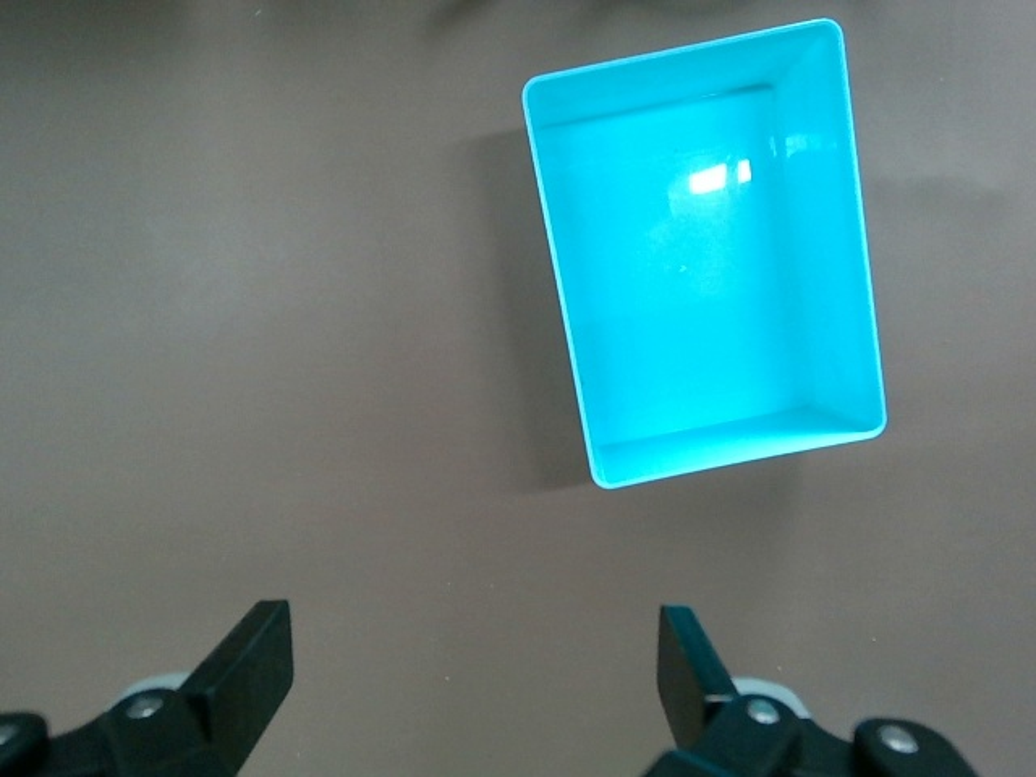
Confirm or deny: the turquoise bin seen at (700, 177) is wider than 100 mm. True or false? True.
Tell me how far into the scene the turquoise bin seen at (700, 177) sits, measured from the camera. Measured from the camera, the turquoise bin seen at (700, 177) is 56.6 cm away.
